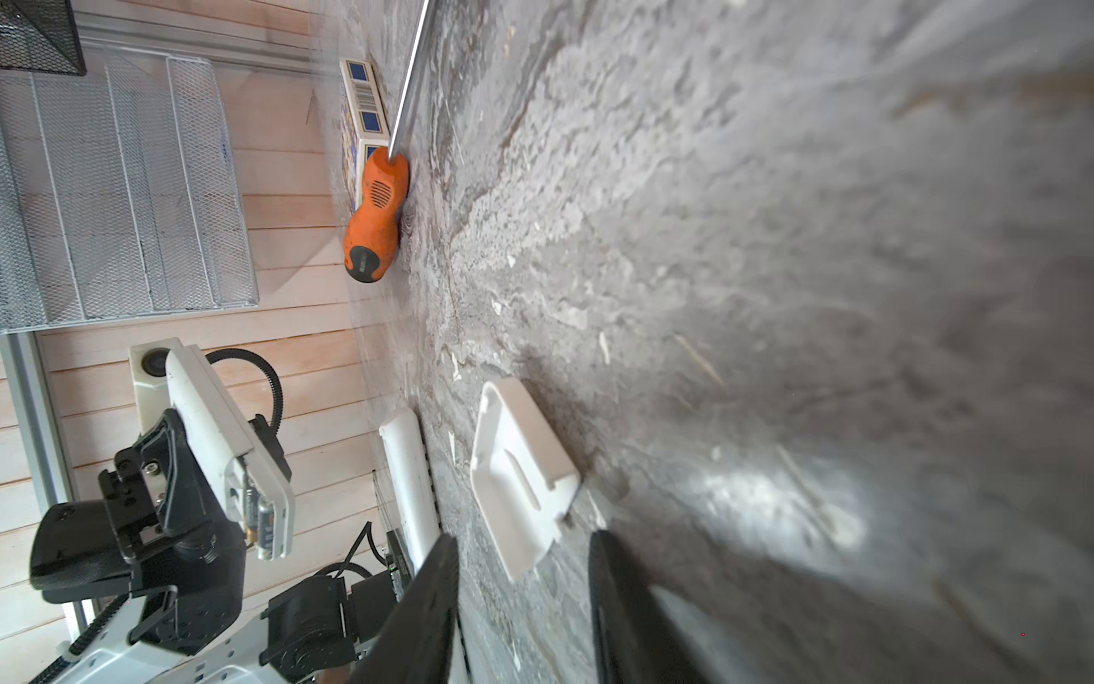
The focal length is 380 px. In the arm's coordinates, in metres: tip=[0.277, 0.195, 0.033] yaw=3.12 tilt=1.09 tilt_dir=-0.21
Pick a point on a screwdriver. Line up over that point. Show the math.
Screwdriver: at (370, 245)
Where the gripper would land: (582, 525)
Offset right in the picture ≈ -0.181 m
Offset up in the picture ≈ 0.057 m
Picture right, in the arm's axes = (cos(yaw), sin(yaw)) = (cos(3.12), sin(3.12)) = (-1.000, 0.022)
Picture up, in the arm's axes = (-sin(yaw), cos(yaw)) = (-0.022, -1.000)
Move = offset right × picture right + offset up × picture up = -0.181 × (-1.000, 0.022) + 0.057 × (-0.022, -1.000) = (0.180, -0.061) m
New position = tip + move = (0.277, 0.195) + (0.180, -0.061) = (0.457, 0.134) m
Length of the move = √(0.180² + (-0.061)²) = 0.190 m
Lined up already (within 0.02 m)? 0.190 ≥ 0.02, so no
